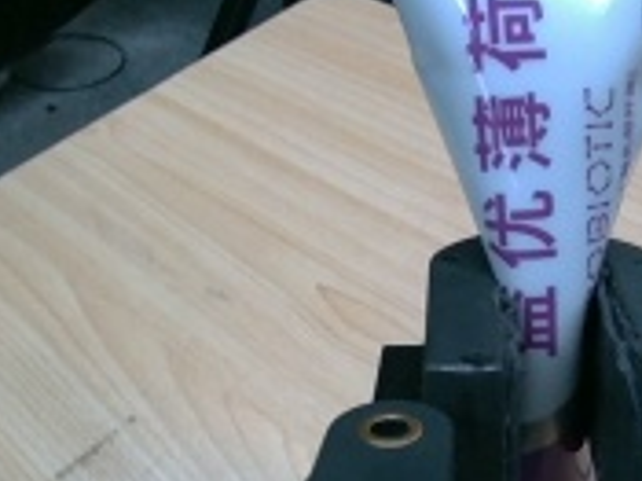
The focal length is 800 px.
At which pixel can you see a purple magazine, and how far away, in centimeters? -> Not visible
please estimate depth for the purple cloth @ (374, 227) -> Purple cloth not visible
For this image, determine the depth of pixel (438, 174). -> 35.0 cm
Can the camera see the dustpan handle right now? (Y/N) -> N
